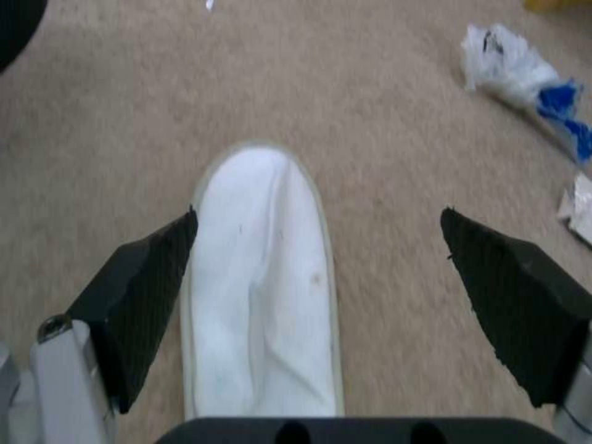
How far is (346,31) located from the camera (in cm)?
43.5

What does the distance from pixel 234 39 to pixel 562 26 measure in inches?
27.37

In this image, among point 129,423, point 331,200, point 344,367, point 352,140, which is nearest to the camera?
point 129,423

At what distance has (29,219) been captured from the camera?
8.41 inches

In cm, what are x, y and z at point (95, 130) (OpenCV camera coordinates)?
(-18.0, -6.0, 26.2)

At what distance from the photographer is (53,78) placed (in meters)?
0.280

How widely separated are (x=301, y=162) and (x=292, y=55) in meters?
0.143

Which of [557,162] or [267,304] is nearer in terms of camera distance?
[267,304]

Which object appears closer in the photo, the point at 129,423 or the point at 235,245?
the point at 129,423

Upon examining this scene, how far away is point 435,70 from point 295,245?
34.5 centimetres

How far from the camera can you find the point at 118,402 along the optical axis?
0.076 m

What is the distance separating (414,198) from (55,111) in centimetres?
34.1

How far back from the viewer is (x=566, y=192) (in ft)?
1.150

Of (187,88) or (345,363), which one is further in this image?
(187,88)

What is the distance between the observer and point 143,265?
0.281 ft

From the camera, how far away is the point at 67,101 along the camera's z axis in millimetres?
271

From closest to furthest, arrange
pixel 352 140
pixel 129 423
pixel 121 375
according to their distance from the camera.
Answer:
pixel 121 375 → pixel 129 423 → pixel 352 140

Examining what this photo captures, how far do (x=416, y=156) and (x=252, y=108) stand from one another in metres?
0.185

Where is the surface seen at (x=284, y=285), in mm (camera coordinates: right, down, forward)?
(-9, 33, 200)

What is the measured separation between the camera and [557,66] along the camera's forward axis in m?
0.522

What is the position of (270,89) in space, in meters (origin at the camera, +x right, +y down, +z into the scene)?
(-0.032, -0.111, 0.338)

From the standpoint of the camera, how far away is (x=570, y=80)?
1.281 ft

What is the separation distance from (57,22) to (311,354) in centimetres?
37.3
